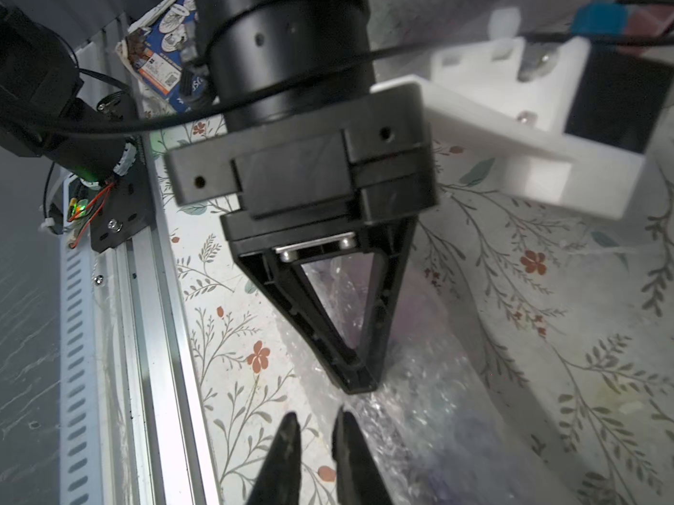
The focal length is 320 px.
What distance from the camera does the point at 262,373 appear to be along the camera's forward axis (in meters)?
0.222

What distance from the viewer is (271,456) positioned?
76 millimetres

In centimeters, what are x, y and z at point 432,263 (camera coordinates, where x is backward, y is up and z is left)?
(-21.8, -0.6, -6.3)

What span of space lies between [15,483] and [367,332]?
0.317m

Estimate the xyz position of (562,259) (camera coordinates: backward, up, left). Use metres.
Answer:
(-0.199, -0.004, -0.134)

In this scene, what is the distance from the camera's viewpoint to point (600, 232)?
19.8 centimetres

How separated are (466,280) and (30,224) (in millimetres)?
465

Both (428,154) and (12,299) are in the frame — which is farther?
(12,299)

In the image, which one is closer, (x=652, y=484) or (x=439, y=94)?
(x=439, y=94)

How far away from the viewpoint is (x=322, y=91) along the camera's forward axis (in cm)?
9.6

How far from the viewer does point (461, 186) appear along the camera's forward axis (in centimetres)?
23.2

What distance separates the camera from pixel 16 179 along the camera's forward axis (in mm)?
403

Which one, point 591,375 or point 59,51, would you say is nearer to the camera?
point 591,375

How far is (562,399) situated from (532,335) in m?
0.032

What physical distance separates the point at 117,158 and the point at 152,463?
27.4 centimetres

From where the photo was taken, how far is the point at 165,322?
0.259 m

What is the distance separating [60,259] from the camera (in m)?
0.323

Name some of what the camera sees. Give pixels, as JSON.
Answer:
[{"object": "bottle", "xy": [456, 487]}]
